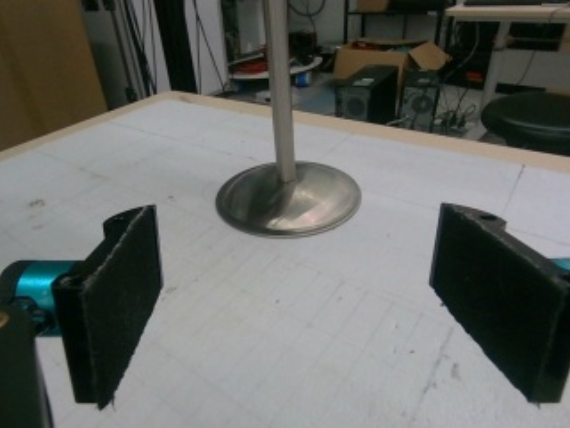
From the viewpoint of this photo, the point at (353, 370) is 23.2 centimetres away.
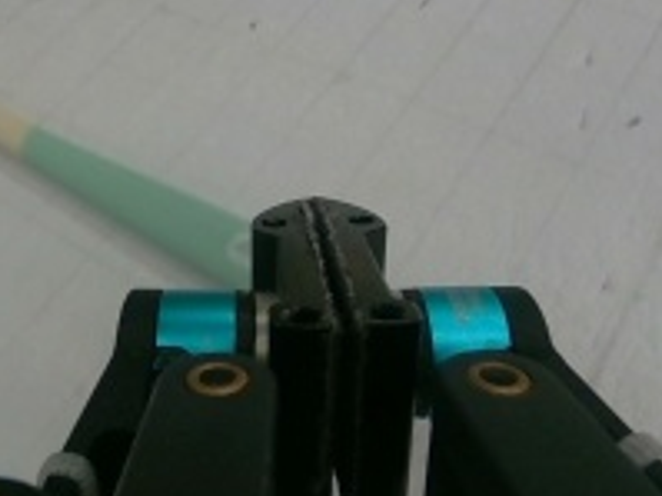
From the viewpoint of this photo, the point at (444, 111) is 16.8 centimetres away.
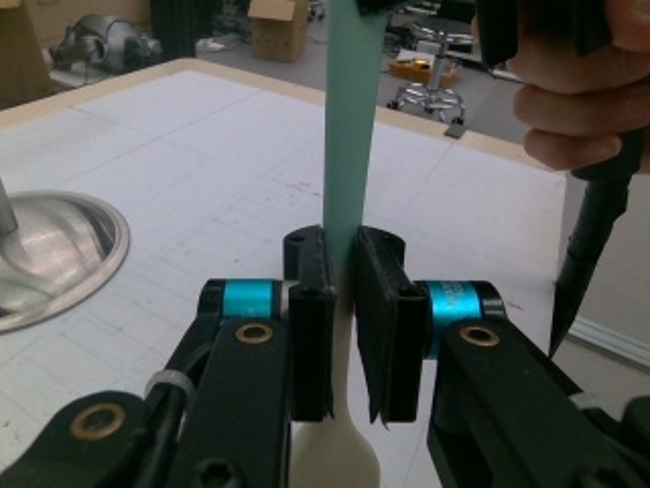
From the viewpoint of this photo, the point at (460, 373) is 6.5 centimetres away.
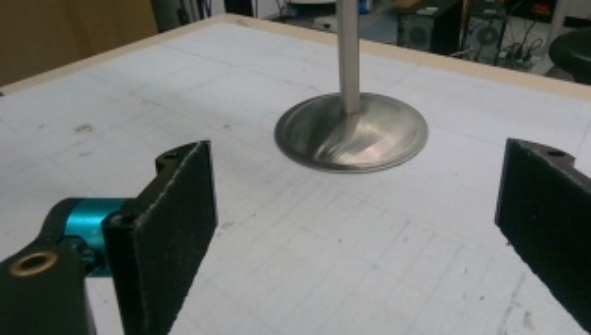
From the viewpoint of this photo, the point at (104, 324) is 24.1 centimetres away.
